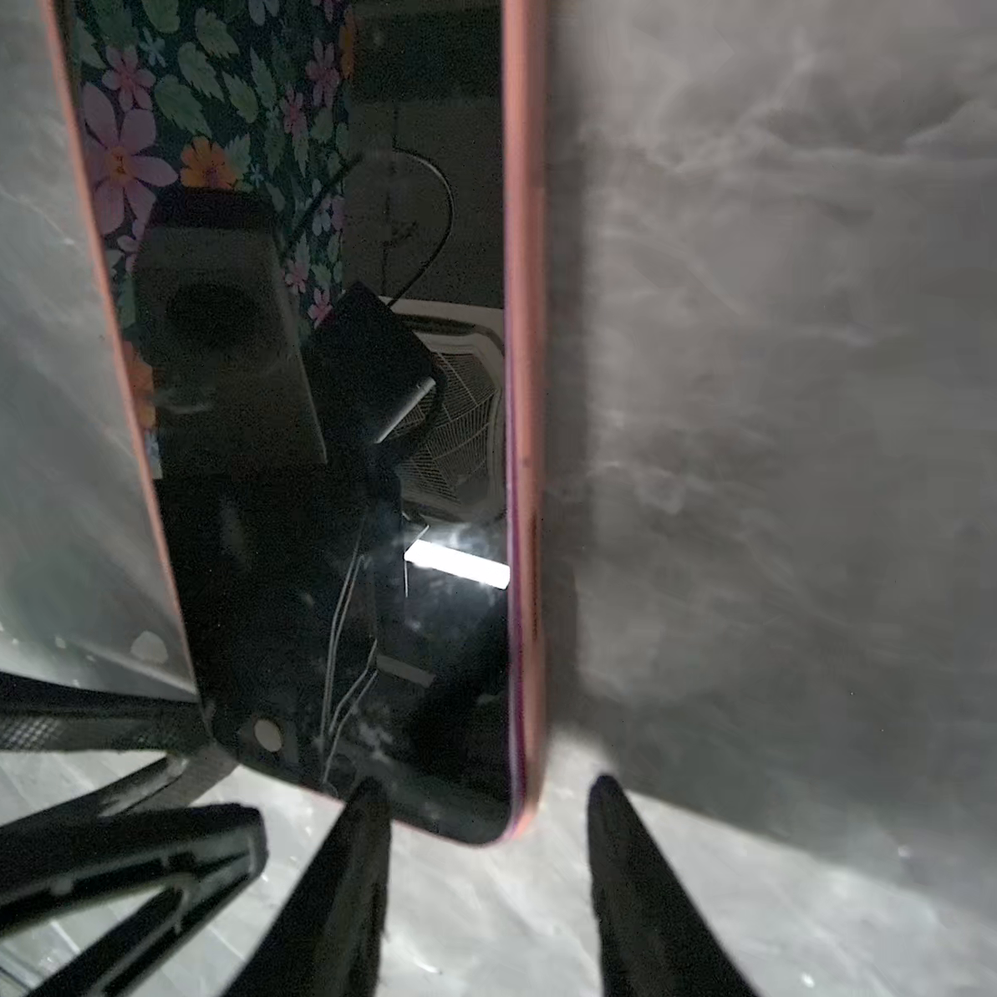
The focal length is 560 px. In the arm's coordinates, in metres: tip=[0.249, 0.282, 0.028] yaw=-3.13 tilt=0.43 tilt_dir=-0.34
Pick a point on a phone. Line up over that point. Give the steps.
Phone: pixel (314, 169)
Where the gripper would land: (487, 780)
Error right in the picture ≈ -0.029 m
Error up in the picture ≈ 0.093 m
Picture right, in the arm's axes = (cos(yaw), sin(yaw)) = (cos(-3.13), sin(-3.13)) = (-1.000, -0.012)
Picture up, in the arm's axes = (-sin(yaw), cos(yaw)) = (0.012, -1.000)
Move = error right × picture right + error up × picture up = -0.029 × (-1.000, -0.012) + 0.093 × (0.012, -1.000) = (0.030, -0.093) m
New position = tip + move = (0.249, 0.282) + (0.030, -0.093) = (0.279, 0.189) m
Length of the move = √(0.030² + (-0.093)²) = 0.098 m
Already lined up (within 0.02 m)? 0.098 ≥ 0.02, so no
